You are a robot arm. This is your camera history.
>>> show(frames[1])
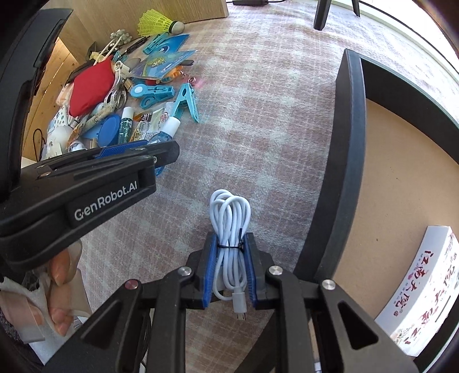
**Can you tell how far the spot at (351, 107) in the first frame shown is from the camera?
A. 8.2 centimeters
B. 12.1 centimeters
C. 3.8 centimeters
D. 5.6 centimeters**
A. 8.2 centimeters

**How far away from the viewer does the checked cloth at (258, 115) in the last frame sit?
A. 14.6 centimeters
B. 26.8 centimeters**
A. 14.6 centimeters

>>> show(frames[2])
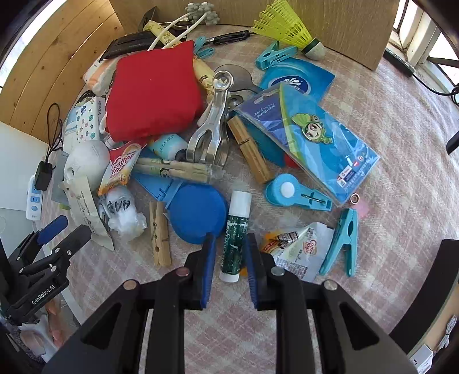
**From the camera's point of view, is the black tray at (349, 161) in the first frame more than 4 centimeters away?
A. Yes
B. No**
A. Yes

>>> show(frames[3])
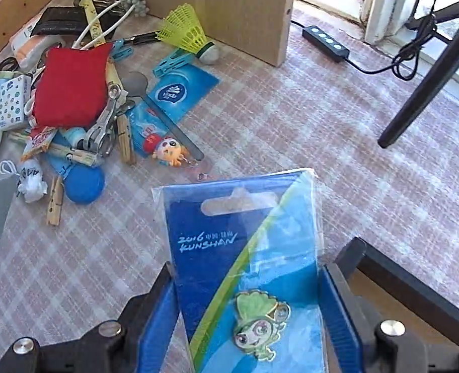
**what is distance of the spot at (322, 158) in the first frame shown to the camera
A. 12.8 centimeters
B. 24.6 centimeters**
A. 12.8 centimeters

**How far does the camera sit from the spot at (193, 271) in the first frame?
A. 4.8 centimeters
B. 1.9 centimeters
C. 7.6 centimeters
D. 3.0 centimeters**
C. 7.6 centimeters

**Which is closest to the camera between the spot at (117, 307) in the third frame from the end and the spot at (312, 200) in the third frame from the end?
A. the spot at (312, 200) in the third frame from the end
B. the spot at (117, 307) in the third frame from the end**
B. the spot at (117, 307) in the third frame from the end

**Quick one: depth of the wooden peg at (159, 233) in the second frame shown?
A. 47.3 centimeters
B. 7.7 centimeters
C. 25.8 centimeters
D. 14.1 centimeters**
D. 14.1 centimeters

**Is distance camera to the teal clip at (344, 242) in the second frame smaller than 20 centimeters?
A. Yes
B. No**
A. Yes

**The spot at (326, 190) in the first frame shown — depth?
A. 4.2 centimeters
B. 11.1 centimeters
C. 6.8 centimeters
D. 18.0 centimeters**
B. 11.1 centimeters

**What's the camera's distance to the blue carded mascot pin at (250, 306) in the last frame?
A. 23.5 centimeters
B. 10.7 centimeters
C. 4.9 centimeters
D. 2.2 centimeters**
B. 10.7 centimeters

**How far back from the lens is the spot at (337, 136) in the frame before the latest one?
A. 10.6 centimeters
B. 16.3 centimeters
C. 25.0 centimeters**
A. 10.6 centimeters

